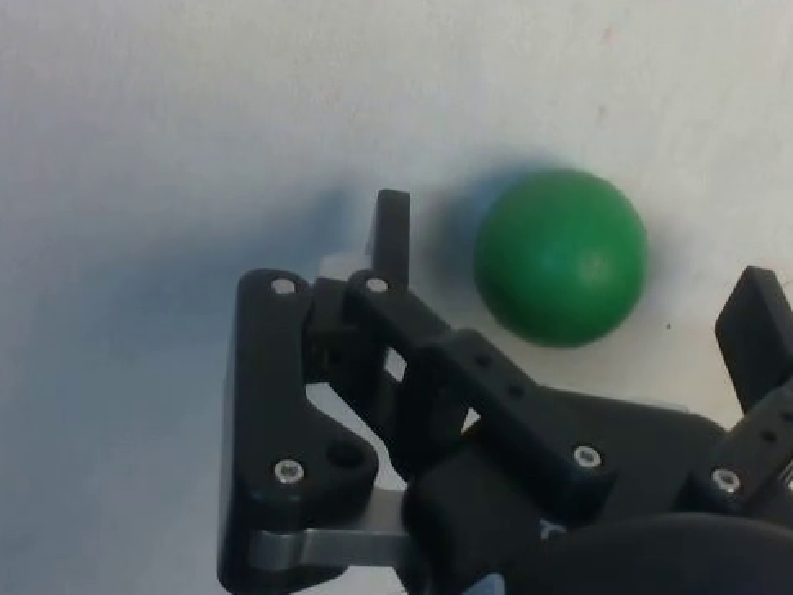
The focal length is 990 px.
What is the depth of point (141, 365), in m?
0.286
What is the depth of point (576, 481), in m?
0.139
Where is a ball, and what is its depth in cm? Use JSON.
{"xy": [558, 255], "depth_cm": 23.2}
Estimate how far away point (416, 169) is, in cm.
25.8
